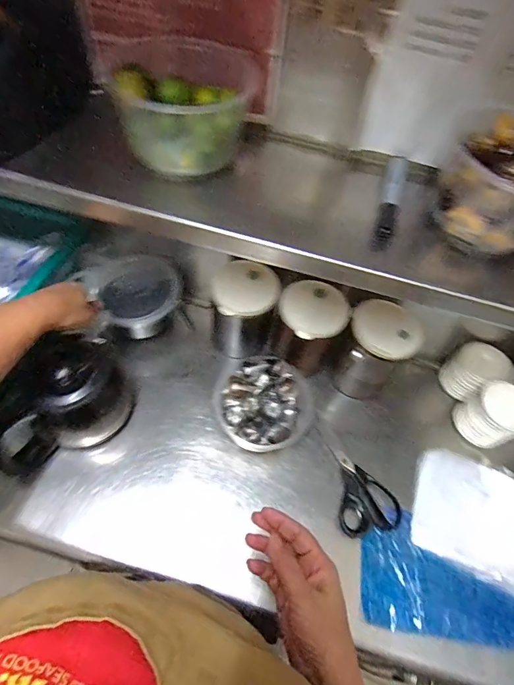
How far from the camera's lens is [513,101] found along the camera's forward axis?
360 mm

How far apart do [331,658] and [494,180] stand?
0.41 metres

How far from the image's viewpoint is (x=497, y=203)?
32.1cm

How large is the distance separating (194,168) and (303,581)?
1.308ft

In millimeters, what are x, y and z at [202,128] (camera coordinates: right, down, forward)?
(-51, -200, 353)

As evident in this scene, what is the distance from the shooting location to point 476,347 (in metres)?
0.60

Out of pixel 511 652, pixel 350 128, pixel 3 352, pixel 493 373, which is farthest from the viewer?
pixel 493 373

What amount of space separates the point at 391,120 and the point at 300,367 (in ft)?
1.16

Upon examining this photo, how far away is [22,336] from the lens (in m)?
0.38

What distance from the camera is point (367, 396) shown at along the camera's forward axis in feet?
2.06

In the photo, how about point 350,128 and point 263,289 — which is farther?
point 263,289

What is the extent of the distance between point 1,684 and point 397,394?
575 millimetres

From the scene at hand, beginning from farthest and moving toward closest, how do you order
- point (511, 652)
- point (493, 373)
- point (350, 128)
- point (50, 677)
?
point (493, 373) > point (511, 652) > point (350, 128) > point (50, 677)

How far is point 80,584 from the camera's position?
0.25 m

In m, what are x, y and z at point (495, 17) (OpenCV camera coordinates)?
(0.200, -0.273, 0.318)

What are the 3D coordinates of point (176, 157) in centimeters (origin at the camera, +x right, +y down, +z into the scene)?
(-7.7, -17.9, 36.6)

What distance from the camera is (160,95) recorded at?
1.112ft

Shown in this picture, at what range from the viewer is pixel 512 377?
22.85 inches

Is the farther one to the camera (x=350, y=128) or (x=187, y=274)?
(x=187, y=274)

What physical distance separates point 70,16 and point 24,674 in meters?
0.56

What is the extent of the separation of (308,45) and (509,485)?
620mm

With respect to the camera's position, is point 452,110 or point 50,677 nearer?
point 50,677

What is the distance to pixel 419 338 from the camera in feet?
1.76
